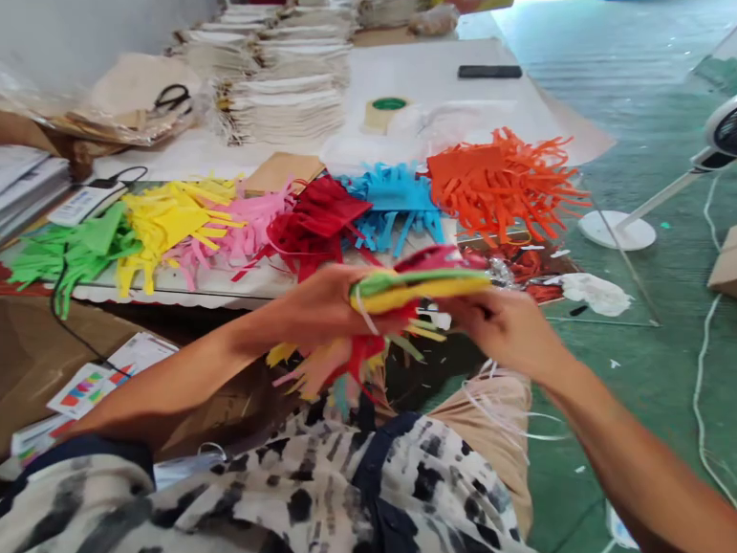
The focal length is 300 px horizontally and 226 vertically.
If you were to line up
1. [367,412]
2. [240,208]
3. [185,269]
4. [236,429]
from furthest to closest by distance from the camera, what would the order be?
[236,429], [367,412], [240,208], [185,269]

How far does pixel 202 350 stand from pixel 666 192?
1780 millimetres

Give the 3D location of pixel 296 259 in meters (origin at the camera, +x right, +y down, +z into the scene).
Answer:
(-0.115, -0.036, 0.459)

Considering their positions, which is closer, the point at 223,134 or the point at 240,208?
the point at 240,208

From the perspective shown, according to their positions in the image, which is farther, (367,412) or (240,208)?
(367,412)

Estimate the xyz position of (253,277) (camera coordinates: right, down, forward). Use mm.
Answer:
(-181, 1, 454)

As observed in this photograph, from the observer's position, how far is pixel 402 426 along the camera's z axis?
0.542 m

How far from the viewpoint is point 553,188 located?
550mm

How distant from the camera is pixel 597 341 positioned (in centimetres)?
132.4

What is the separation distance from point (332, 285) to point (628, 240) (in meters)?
1.744

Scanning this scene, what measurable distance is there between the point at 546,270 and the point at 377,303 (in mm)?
1160

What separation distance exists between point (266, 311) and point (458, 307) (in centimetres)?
17.4

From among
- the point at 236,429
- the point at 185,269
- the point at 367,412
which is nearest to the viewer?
the point at 185,269

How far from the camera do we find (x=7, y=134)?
49.8cm

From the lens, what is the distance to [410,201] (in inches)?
19.98

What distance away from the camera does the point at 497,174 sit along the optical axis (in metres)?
0.525

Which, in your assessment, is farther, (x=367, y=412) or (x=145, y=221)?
(x=367, y=412)

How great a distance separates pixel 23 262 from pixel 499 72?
124.7 centimetres

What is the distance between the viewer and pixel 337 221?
0.439 metres

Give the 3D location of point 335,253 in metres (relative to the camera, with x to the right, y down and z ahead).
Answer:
(-0.052, -0.048, 0.459)

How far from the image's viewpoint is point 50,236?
1.596 ft

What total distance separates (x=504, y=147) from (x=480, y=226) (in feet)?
0.891

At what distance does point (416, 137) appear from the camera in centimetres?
58.4
